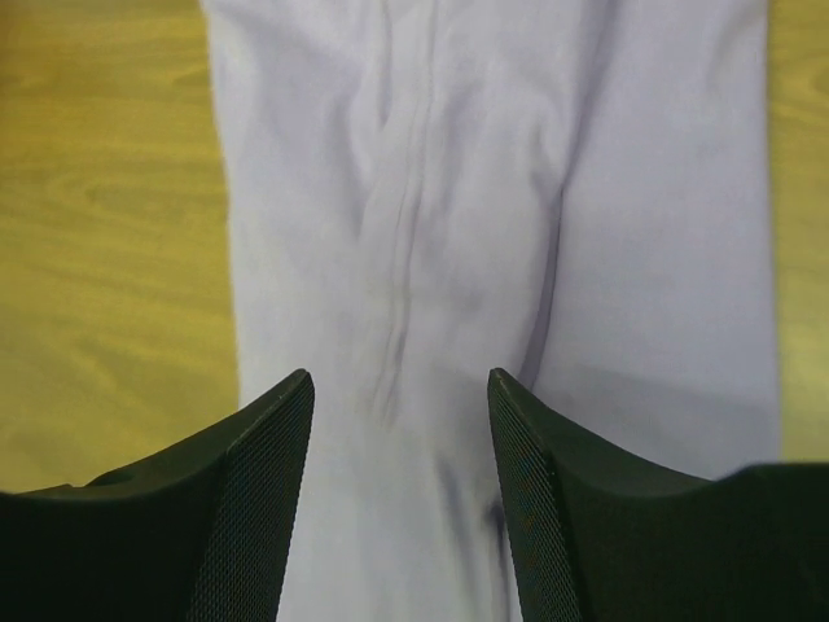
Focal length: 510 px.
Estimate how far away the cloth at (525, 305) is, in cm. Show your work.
Real size ≈ 22.6 cm
Endpoints: (236, 314), (772, 298)
Size in pixels = √((772 − 236)² + (314 − 298)²) = 536 px
Depth = focal length × real size / size in pixels = 510 × 22.6 / 536 = 21.5 cm
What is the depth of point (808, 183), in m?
0.16
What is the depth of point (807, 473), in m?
0.03
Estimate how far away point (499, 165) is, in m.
0.20
